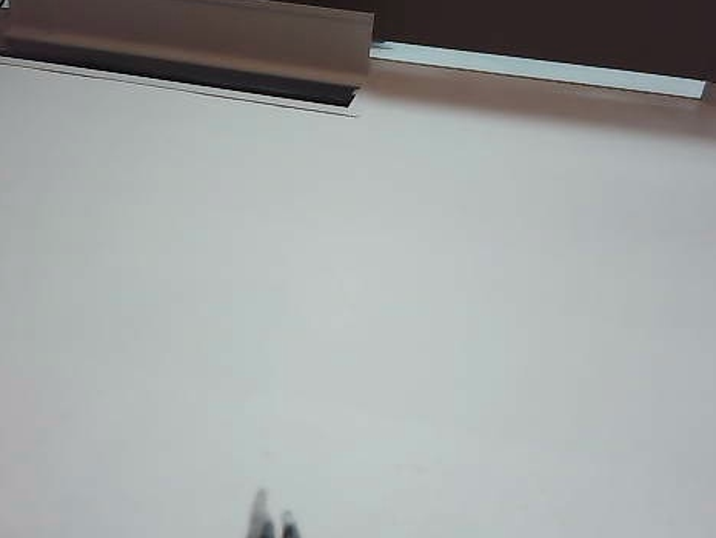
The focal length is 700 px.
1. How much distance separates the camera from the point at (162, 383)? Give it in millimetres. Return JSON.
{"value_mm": 303}
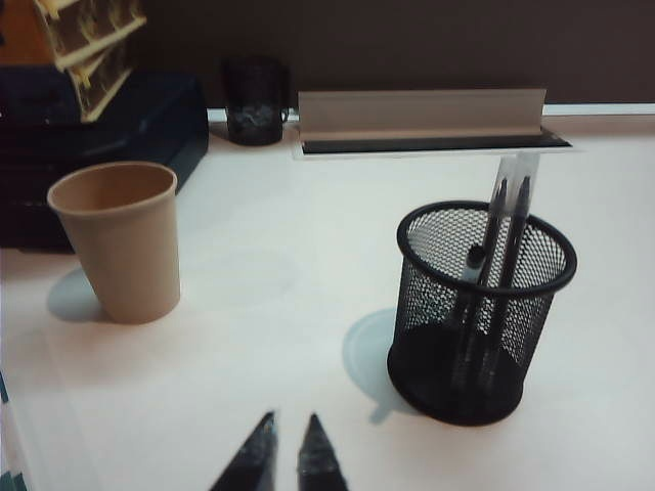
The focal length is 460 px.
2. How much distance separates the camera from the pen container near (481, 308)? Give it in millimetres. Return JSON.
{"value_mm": 220}
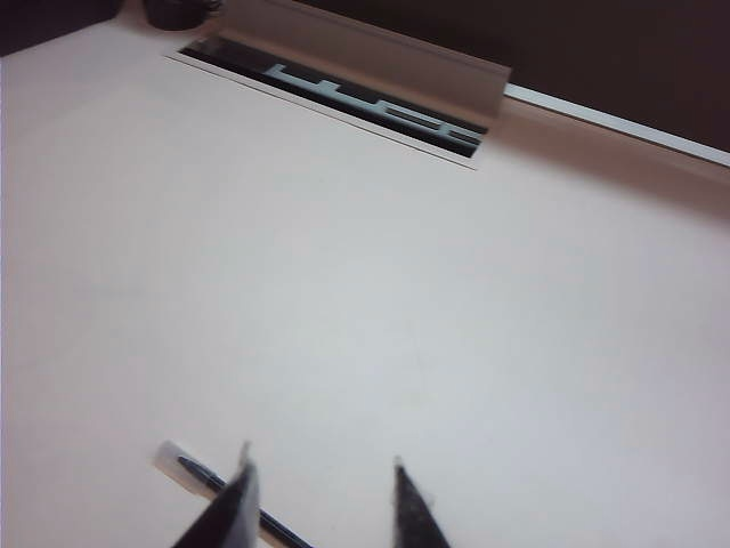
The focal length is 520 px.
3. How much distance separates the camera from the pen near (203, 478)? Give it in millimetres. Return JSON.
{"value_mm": 296}
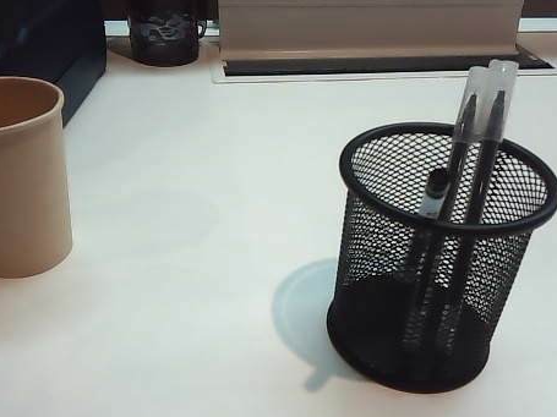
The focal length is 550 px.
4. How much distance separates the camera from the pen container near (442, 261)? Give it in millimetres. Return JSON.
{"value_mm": 216}
